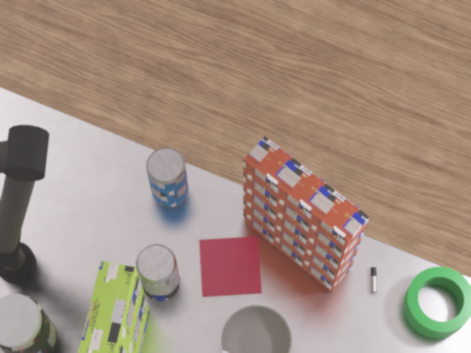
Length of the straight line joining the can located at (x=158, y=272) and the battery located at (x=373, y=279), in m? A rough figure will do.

Measured in 3D, the distance from the can located at (x=158, y=272) to the battery located at (x=373, y=279) is 0.4 m.

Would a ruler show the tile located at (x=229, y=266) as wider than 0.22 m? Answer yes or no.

No.

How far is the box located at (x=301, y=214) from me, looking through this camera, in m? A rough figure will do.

Looking through the camera, the box located at (x=301, y=214) is about 1.6 m away.

